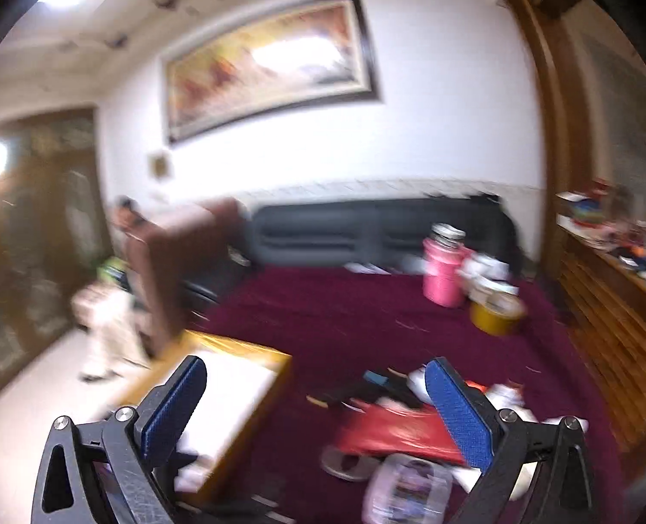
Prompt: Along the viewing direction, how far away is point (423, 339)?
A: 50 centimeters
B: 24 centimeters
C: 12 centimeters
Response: A: 50 centimeters

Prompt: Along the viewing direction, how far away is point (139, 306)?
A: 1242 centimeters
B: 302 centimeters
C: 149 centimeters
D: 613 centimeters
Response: C: 149 centimeters

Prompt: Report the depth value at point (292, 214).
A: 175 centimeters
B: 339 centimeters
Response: A: 175 centimeters

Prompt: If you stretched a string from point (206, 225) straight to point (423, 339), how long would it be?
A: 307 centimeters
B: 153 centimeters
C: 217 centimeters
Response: B: 153 centimeters

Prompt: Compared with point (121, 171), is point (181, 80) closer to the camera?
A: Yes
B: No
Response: A: Yes

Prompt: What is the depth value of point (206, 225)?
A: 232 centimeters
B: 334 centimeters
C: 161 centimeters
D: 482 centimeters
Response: C: 161 centimeters

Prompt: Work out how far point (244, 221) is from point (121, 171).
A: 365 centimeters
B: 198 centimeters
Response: B: 198 centimeters

